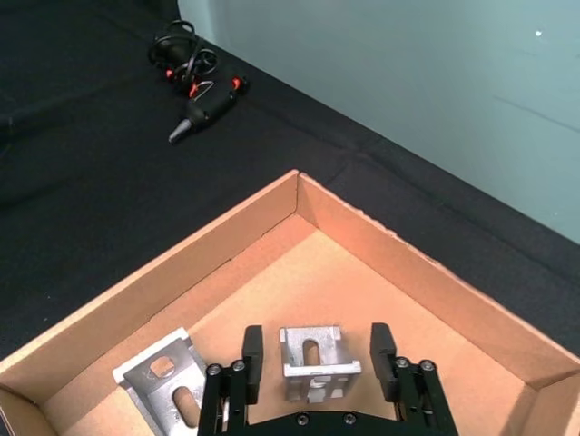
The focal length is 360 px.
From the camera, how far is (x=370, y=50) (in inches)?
24.42

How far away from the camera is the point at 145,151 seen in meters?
0.322

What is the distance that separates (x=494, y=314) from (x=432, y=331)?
3.9cm

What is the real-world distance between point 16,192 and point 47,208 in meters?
0.035

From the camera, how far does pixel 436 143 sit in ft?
2.039

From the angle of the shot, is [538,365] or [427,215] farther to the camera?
[427,215]

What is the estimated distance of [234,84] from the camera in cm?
37.6

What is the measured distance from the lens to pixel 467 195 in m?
0.299

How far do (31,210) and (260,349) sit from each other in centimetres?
23.1

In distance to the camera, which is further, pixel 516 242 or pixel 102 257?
pixel 516 242

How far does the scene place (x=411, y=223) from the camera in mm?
278

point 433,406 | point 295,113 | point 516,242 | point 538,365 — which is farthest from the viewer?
point 295,113

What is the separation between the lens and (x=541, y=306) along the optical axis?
236 mm

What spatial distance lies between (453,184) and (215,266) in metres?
0.211

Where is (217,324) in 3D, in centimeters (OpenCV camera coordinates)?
(-4.4, 6.4, 21.6)

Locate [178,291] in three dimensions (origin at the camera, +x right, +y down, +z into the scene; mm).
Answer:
(-69, 45, 221)

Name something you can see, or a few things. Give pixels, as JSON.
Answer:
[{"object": "silver angle iron", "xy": [310, 362]}]

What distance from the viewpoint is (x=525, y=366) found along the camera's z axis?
0.196 m
